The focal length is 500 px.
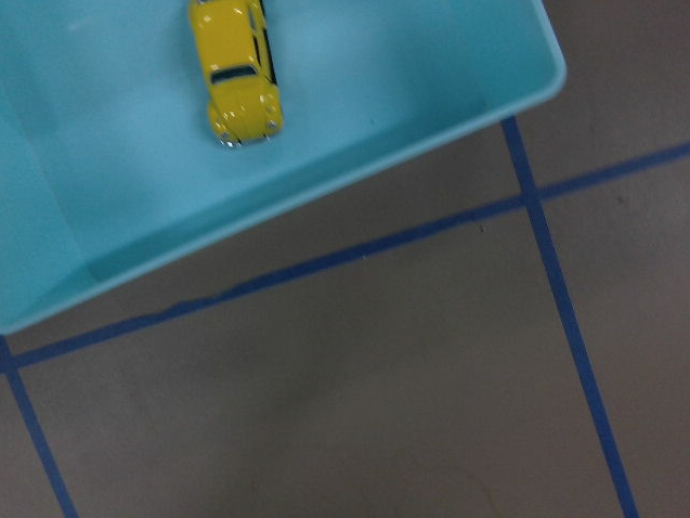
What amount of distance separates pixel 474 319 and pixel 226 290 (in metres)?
0.175

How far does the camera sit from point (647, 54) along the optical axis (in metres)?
0.329

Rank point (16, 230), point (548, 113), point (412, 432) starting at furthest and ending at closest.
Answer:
point (412, 432) > point (548, 113) > point (16, 230)

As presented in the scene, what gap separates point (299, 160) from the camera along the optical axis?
1.128 ft

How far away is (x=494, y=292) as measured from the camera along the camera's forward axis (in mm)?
346

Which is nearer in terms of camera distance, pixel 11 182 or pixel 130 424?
pixel 11 182

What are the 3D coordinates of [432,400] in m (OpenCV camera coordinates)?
(0.062, 0.100, 0.355)

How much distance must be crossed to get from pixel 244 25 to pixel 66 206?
0.582 feet

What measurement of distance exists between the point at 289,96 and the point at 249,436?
242 mm

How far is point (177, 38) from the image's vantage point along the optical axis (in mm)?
341

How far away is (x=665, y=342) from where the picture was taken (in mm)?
343

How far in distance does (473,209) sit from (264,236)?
14.6cm

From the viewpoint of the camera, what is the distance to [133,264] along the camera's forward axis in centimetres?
35.4

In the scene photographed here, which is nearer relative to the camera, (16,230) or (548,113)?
(16,230)

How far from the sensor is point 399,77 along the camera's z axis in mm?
336

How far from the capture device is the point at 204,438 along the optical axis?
0.364 meters

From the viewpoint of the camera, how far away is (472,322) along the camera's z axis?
34.8cm

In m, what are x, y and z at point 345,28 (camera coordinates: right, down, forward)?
(0.000, -0.155, 0.336)

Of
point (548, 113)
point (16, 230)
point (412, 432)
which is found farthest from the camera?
point (412, 432)

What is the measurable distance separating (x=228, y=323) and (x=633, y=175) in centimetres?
29.6

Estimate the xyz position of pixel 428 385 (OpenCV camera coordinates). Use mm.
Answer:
(59, 89, 354)

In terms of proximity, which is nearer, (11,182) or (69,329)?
(11,182)

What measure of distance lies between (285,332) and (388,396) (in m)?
0.086
